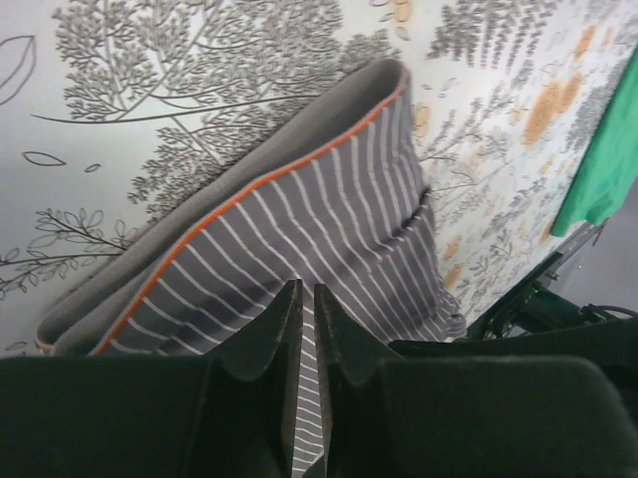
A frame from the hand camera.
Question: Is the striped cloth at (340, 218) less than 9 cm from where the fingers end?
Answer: Yes

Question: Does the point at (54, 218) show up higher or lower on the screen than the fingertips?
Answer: Higher

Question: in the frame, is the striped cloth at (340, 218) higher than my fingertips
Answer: Yes

